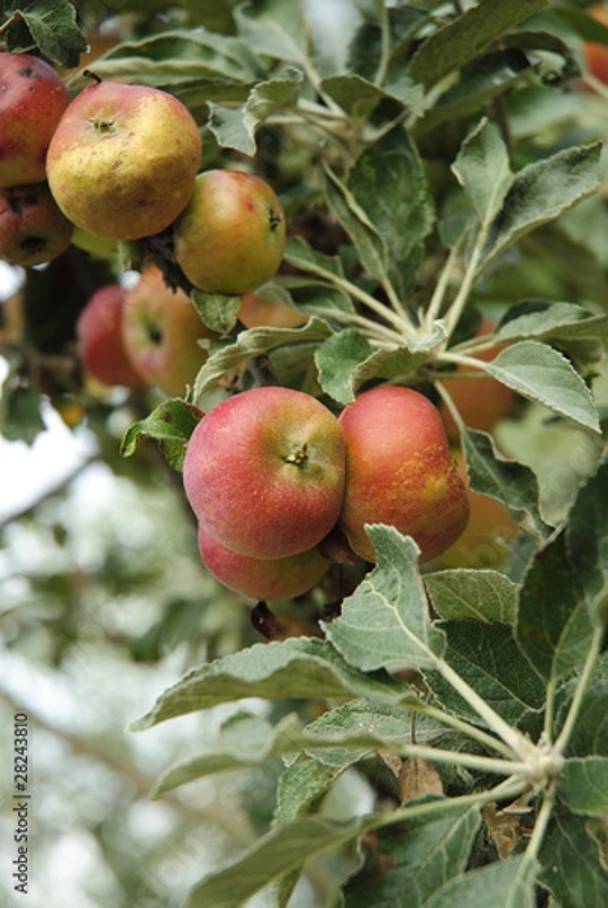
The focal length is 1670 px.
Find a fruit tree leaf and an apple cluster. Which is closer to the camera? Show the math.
Fruit tree leaf: pixel (272, 680), depth: about 56.2 cm
Apple cluster: pixel (316, 483), depth: about 63.3 cm
Compare the depths: 56.2 < 63.3
Closer: fruit tree leaf
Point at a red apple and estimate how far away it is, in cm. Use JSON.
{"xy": [400, 472], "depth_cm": 64.1}
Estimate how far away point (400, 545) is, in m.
0.602
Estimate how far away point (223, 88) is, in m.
0.757
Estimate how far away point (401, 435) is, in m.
0.646
